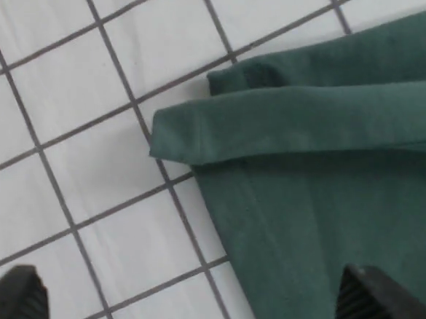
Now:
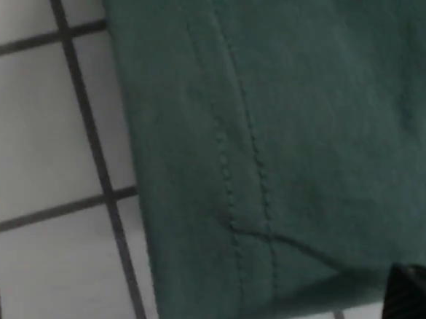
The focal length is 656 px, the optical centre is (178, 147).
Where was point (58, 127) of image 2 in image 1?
out of view
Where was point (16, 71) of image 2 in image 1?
out of view
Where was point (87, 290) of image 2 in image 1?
out of view
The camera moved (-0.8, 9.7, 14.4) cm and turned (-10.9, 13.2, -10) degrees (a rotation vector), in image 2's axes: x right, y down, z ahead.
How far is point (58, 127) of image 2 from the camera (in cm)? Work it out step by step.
In image 1: out of view, so can't triangulate
Depth by eye ≈ 15.2 cm
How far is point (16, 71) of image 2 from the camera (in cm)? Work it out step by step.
In image 1: out of view, so can't triangulate
Depth by eye ≈ 15.0 cm
